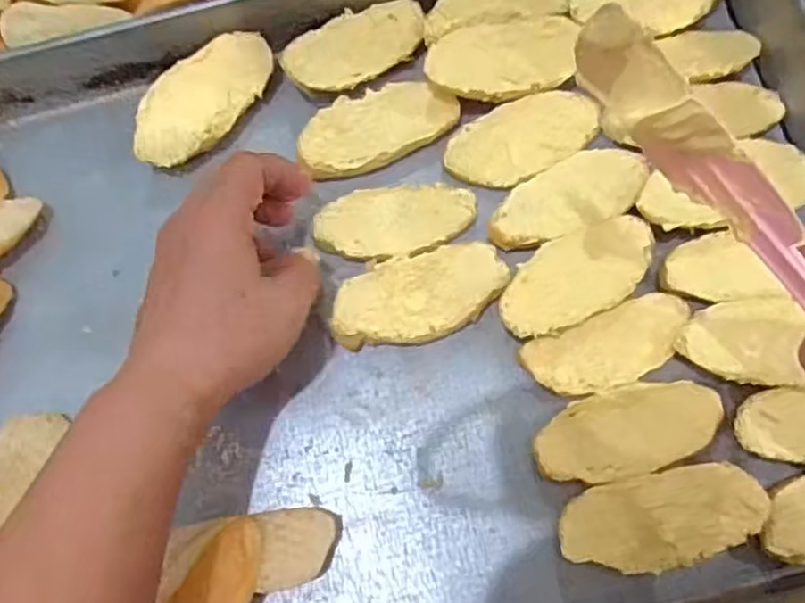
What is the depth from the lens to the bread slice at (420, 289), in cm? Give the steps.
Opposite edges: (330, 321), (510, 274)
Real size parallel to the image plane ≈ 9.8 cm
Apparent size = √((510 − 330)² + (321 − 274)²) = 186 px
Focal length ≈ 710 px
Distance = focal length × real size ÷ apparent size = 710 × 9.8 ÷ 186 = 37.4 cm
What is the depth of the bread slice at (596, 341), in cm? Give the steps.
Opposite edges: (532, 377), (690, 312)
Real size parallel to the image plane ≈ 8.8 cm
Apparent size = √((690 − 532)² + (377 − 312)²) = 171 px
Distance = focal length × real size ÷ apparent size = 710 × 8.8 ÷ 171 = 36.5 cm
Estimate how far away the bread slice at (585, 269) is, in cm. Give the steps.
Opposite edges: (499, 311), (653, 238)
Real size parallel to the image plane ≈ 8.8 cm
Apparent size = √((653 − 499)² + (311 − 238)²) = 170 px
Distance = focal length × real size ÷ apparent size = 710 × 8.8 ÷ 170 = 36.8 cm
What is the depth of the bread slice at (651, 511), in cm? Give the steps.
Opposite edges: (559, 545), (769, 498)
Real size parallel to the image plane ≈ 10.2 cm
Apparent size = √((769 − 559)² + (545 − 498)²) = 215 px
Distance = focal length × real size ÷ apparent size = 710 × 10.2 ÷ 215 = 33.7 cm
